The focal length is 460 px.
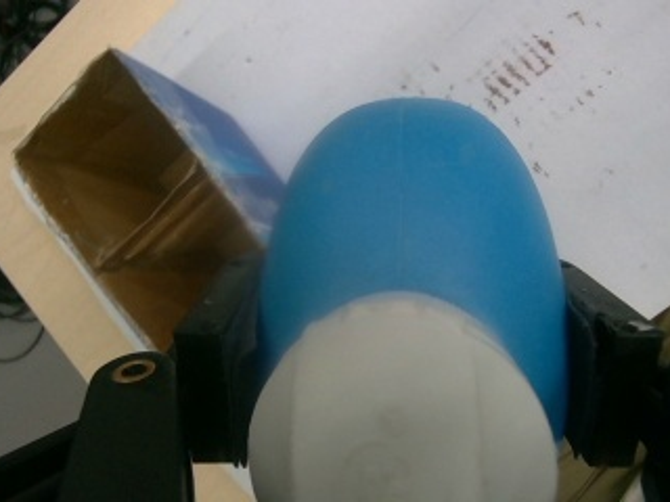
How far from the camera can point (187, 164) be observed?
44.4 centimetres

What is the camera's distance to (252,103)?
43.5 cm

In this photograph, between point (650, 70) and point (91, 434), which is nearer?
point (91, 434)

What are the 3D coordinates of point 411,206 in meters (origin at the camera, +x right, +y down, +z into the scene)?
(0.013, -0.008, 0.078)

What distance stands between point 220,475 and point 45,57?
1.570 feet

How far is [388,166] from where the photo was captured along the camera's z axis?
3.31 inches

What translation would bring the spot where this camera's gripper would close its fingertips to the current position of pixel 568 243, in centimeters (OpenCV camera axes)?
(19.1, -1.4, 27.6)

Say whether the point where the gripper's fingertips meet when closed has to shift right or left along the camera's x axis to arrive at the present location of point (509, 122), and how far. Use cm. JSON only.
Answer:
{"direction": "right", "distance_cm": 14.0}

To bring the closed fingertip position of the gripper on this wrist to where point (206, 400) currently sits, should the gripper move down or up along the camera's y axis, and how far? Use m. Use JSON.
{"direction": "down", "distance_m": 0.017}

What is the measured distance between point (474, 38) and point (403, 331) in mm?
403

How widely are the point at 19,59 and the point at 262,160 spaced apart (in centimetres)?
113.2

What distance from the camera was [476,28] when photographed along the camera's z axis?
394mm

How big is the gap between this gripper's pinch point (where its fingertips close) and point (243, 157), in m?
0.274

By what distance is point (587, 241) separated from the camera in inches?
15.20

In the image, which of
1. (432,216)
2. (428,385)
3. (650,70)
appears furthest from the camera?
(650,70)

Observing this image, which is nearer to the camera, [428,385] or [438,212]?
[428,385]

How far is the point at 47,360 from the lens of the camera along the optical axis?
124.9 cm

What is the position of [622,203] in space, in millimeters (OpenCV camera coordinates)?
(247, -40, 379)

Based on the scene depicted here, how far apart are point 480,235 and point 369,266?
0.067 feet

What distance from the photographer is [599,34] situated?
37.5 centimetres

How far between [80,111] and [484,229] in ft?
1.028

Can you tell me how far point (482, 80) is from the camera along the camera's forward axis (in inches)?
15.54

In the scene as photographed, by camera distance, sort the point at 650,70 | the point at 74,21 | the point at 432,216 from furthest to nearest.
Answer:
the point at 74,21 → the point at 650,70 → the point at 432,216

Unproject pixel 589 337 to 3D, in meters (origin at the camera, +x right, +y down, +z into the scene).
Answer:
(0.045, 0.015, 0.078)

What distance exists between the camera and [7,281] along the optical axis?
1.207m

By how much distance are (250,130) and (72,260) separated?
24.7 cm

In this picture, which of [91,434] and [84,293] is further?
[84,293]
